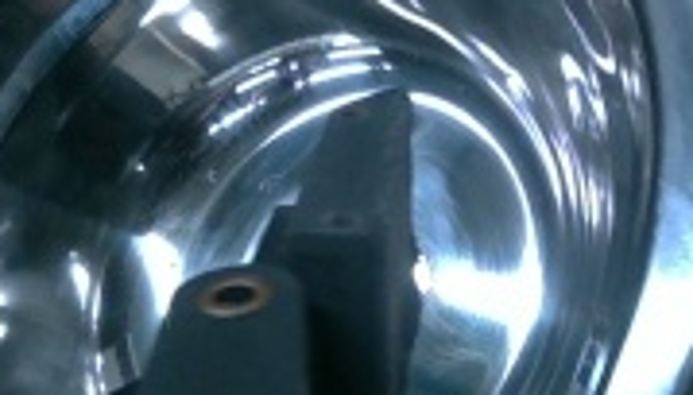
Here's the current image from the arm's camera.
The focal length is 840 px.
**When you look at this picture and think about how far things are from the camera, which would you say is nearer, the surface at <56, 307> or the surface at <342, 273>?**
surface at <342, 273>

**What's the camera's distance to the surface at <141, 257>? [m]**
0.164

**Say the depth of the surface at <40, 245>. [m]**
0.161

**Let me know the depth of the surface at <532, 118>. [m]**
0.116

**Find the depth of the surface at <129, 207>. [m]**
0.168

